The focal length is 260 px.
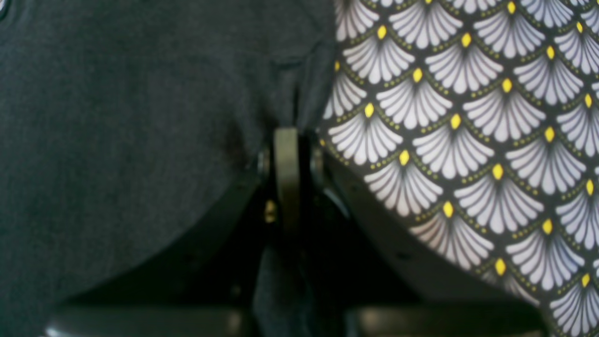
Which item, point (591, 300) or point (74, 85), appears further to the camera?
point (74, 85)

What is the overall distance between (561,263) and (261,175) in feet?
0.422

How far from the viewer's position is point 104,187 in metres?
0.120

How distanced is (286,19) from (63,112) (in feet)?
0.384

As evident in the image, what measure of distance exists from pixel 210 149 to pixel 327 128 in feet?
0.182

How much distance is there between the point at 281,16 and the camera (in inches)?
4.91

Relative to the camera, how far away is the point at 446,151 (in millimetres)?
115

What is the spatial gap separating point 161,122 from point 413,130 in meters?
0.118

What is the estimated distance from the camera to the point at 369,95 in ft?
0.398

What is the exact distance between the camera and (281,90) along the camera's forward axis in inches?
4.62

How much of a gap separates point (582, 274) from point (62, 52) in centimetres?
25.7

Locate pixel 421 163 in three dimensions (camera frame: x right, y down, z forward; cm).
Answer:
(5.5, -0.3, 11.5)

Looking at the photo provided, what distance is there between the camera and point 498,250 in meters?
0.108

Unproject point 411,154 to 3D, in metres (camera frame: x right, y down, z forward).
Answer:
(0.051, -0.007, 0.116)

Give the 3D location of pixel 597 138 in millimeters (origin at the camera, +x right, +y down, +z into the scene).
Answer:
(129, -13, 108)

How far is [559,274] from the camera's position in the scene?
104 mm

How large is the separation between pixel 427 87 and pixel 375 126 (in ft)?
0.100

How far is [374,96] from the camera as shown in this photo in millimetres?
121

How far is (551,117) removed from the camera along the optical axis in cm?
11.1
